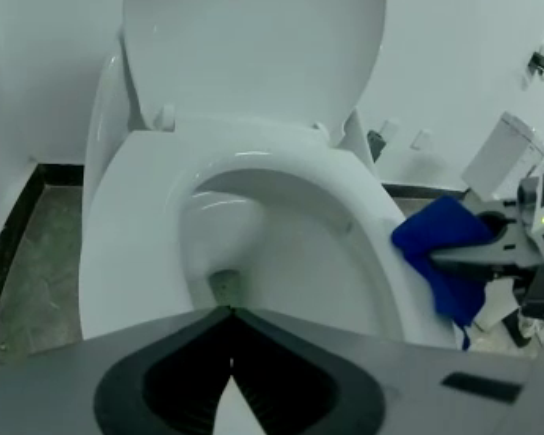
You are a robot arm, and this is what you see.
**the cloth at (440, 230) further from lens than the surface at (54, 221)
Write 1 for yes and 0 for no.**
0

